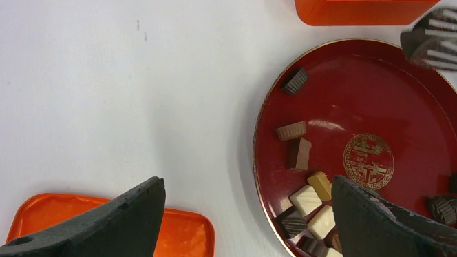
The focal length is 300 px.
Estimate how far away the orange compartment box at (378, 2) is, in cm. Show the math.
Physical size ≈ 18.2 cm
Edges: (294, 2), (438, 2)
Size in pixels = 438 − 294 = 144 px
Distance = focal length × physical size / size in pixels = 300 × 18.2 / 144 = 37.9 cm
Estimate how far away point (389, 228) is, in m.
0.09
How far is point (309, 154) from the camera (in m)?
0.34
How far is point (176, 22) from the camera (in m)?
0.34
